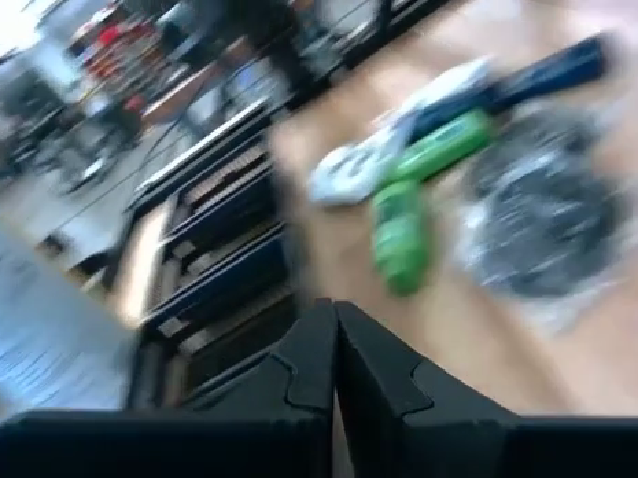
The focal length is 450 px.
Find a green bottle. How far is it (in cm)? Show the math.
Location: (399, 232)
Edges: (372, 238), (428, 237)
Span in pixels = √((428 - 372)² + (238 - 237)²) = 56 px
Physical span ≈ 4.0 cm
Depth = focal length × physical span / span in pixels = 450 × 4.0 / 56 = 32.1 cm
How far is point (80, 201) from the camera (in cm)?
483.2
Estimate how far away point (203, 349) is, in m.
0.392
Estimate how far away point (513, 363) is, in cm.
22.6
